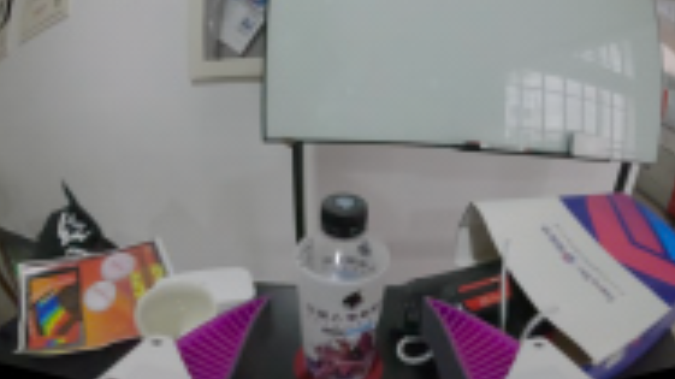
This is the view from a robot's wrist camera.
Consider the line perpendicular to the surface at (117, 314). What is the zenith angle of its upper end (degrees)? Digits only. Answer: 0
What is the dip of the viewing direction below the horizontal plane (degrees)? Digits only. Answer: 25
